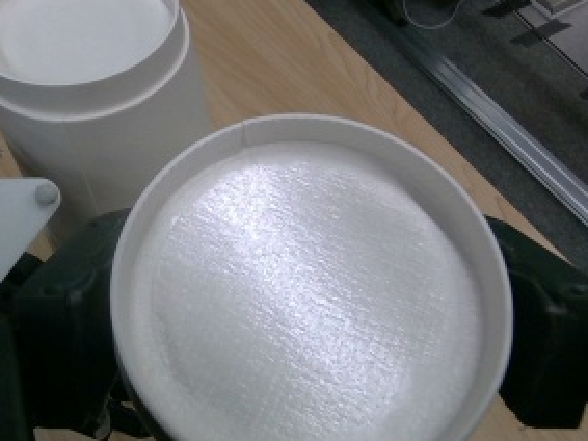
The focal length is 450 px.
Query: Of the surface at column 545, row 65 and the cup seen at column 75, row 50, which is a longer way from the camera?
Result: It's the surface at column 545, row 65.
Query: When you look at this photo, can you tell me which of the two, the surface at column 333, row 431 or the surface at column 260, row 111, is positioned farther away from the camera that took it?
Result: The surface at column 260, row 111 is the farther one.
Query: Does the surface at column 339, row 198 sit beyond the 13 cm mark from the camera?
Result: no
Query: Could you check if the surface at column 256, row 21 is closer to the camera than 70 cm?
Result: yes
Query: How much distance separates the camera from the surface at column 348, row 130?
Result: 8.8 cm from the camera.
